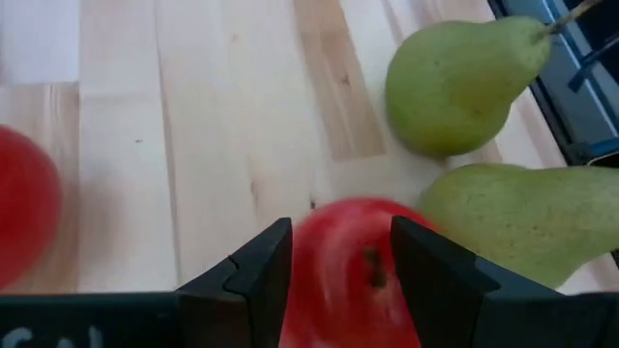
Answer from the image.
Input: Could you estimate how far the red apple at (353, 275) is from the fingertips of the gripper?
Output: 17 mm
